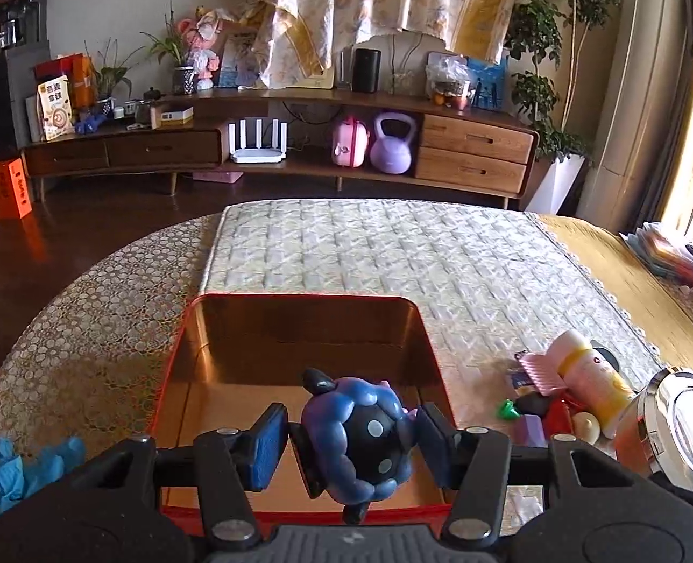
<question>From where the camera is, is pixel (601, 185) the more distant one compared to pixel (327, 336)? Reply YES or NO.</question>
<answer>YES.</answer>
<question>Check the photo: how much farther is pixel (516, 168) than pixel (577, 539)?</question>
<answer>1.58 m.</answer>
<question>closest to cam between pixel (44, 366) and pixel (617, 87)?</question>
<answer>Pixel (44, 366).</answer>
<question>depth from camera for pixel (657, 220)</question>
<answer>1.39 m.</answer>
